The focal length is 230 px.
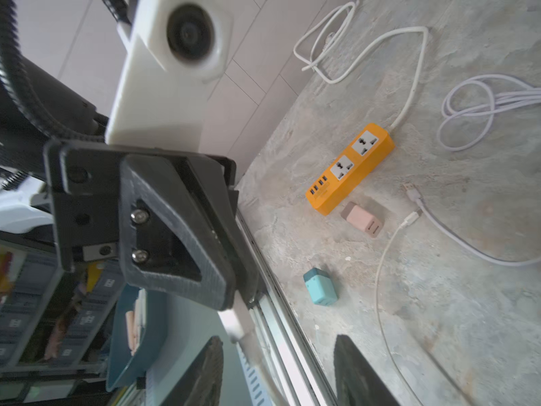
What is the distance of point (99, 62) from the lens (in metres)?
0.54

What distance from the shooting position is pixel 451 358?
0.22 metres

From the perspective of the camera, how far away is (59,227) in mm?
123

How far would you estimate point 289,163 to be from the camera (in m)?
0.55

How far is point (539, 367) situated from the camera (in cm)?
18.4

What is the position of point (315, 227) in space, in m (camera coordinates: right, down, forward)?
(0.085, 0.043, 0.420)

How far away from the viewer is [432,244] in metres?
0.28

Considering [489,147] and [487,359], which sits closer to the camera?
[487,359]

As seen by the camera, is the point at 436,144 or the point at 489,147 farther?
the point at 436,144

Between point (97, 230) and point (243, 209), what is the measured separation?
487mm

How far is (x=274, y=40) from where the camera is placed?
0.62 metres

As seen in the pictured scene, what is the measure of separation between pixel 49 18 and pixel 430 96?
2.364 ft

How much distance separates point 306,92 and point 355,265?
451mm

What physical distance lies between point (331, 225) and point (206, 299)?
33.0cm

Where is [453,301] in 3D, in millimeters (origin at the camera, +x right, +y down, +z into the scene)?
(205, 102, 241)

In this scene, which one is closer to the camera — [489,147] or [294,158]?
[489,147]

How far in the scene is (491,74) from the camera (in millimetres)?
299

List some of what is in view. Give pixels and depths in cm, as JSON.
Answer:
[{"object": "pink charger cube", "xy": [361, 219], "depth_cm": 31.5}, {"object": "orange power strip", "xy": [350, 168], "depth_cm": 37.6}]
